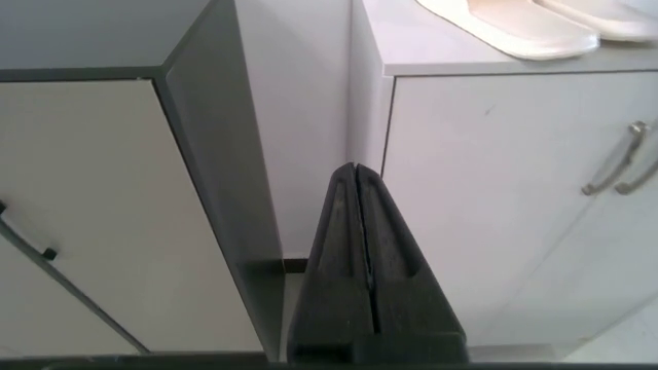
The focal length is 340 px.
For the spot at pixel (x=633, y=121) versus the spot at pixel (x=59, y=62), the deeper object is the spot at pixel (x=633, y=121).
Between the spot at pixel (x=380, y=66) and the spot at pixel (x=180, y=262), the one that lies farther from the camera is the spot at pixel (x=180, y=262).
Seen from the camera, the spot at pixel (x=64, y=251) lies at a depth of 39.6 cm.
The actual distance between the spot at pixel (x=441, y=202) and the spot at pixel (x=180, y=262) is close to 33.6 cm.
